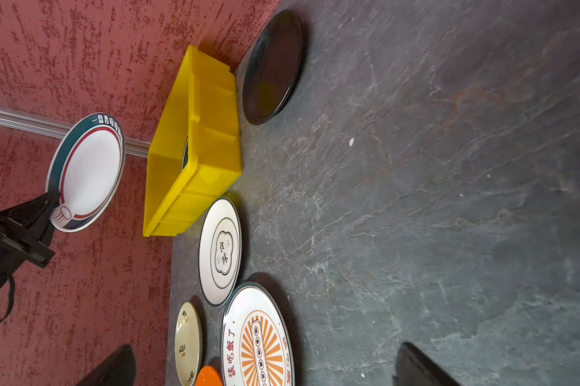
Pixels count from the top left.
- which way sideways does the white plate located at column 217, row 261 need to go in the picture to line up with the gripper?
- right
- If we moved the yellow plastic bin located at column 199, row 125 instead of the camera, which way sideways would it need to go to be horizontally centred in the photo?
- right
- Is the yellow plastic bin located at column 199, row 125 located up or down from the white plate located at column 217, row 261, as seen in the picture?
- up
